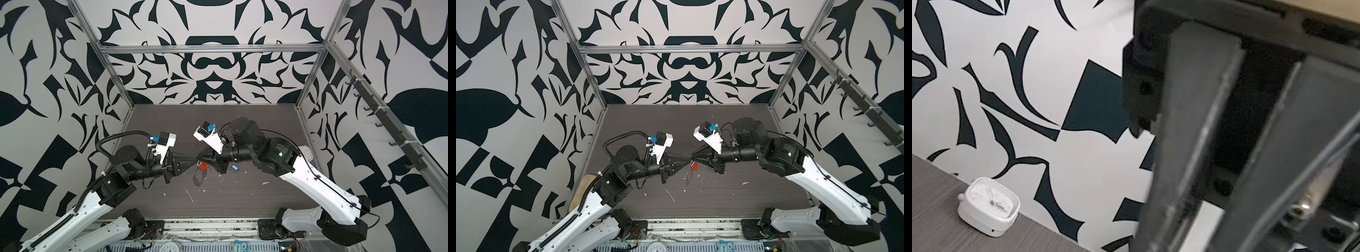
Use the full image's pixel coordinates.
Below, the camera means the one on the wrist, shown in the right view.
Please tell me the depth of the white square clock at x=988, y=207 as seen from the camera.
67.9 cm.
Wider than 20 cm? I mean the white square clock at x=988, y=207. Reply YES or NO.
NO.
